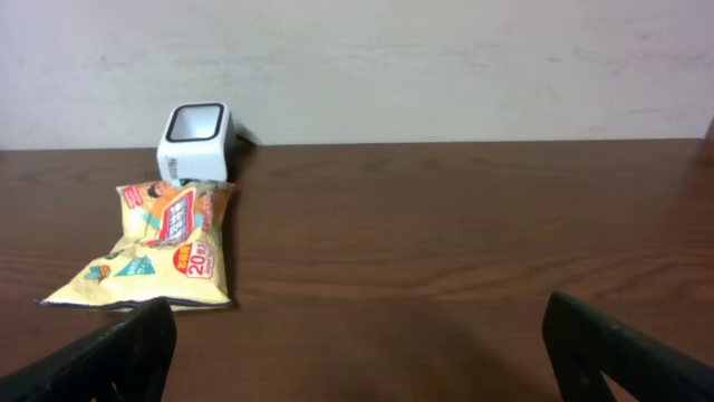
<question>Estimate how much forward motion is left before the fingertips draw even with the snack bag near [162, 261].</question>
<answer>Approximately 7.0 in.</answer>
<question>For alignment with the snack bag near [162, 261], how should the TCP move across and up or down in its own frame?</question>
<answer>Left: 6.3 in / down: 4.0 in.</answer>
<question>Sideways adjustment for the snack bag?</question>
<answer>Left: 6.3 in.</answer>
